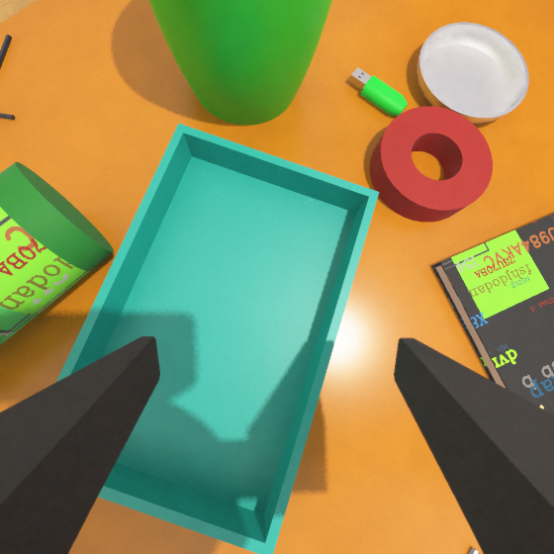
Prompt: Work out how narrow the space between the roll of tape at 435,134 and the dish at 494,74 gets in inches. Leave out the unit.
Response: 0.2

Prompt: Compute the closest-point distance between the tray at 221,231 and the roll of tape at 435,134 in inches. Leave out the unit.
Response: 0.6

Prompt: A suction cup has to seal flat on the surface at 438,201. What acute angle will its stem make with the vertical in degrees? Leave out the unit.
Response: 0

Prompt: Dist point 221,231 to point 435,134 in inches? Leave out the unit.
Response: 5.8

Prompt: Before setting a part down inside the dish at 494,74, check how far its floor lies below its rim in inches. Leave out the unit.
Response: 0.4

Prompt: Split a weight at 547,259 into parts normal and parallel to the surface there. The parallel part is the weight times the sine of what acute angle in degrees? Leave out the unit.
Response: 0

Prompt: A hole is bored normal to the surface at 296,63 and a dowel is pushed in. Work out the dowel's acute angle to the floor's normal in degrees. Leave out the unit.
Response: 83

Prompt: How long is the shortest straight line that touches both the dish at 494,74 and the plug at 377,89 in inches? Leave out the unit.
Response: 0.5

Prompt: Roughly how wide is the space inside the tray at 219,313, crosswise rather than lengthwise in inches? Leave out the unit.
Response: 4.3

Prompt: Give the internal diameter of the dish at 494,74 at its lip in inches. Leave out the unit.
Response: 2.8

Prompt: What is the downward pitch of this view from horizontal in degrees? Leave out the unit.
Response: 78

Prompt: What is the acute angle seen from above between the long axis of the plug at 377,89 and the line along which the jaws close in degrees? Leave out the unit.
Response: 38

